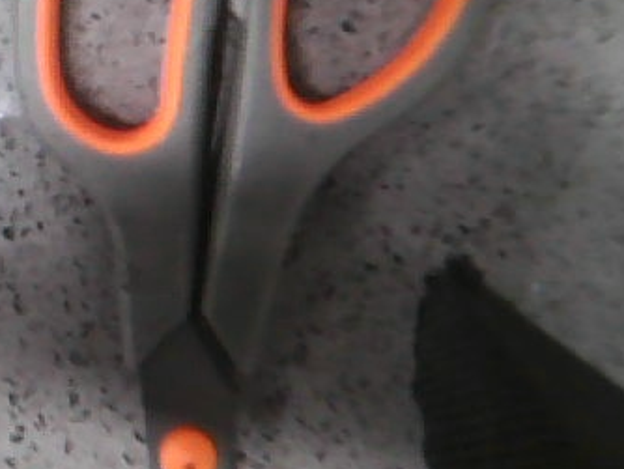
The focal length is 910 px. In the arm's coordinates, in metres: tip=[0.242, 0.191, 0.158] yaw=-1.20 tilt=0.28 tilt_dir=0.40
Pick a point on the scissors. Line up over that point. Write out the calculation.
Scissors: pixel (150, 215)
Spot straight below the gripper: (198, 265)
Gap right in the picture ≈ -0.007 m
Gap up in the picture ≈ 0.009 m
Picture right, in the arm's axes = (cos(yaw), sin(yaw)) = (cos(-1.20), sin(-1.20)) = (0.362, -0.932)
Picture up, in the arm's axes = (-sin(yaw), cos(yaw)) = (0.932, 0.362)
Move = gap right × picture right + gap up × picture up = -0.007 × (0.362, -0.932) + 0.009 × (0.932, 0.362) = (0.006, 0.010) m
Goal = tip + move = (0.242, 0.191) + (0.006, 0.010) = (0.248, 0.201) m
Distance to move = √(0.006² + 0.010²) = 0.012 m
Lined up before the move (within 0.02 m)? 0.012 < 0.02, so yes
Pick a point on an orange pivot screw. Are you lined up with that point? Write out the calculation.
Orange pivot screw: pixel (187, 456)
Spot straight below the gripper: (198, 265)
Gap right in the picture ≈ -0.002 m
Gap up in the picture ≈ -0.033 m
Picture right, in the arm's axes = (cos(yaw), sin(yaw)) = (cos(-1.20), sin(-1.20)) = (0.362, -0.932)
Picture up, in the arm's axes = (-sin(yaw), cos(yaw)) = (0.932, 0.362)
Move = gap right × picture right + gap up × picture up = -0.002 × (0.362, -0.932) + (-0.033) × (0.932, 0.362) = (-0.031, -0.010) m
Goal = tip + move = (0.242, 0.191) + (-0.031, -0.010) = (0.211, 0.181) m
Distance to move = √((-0.031)² + (-0.010)²) = 0.033 m
Lined up (within 0.02 m)? 0.033 ≥ 0.02, so no
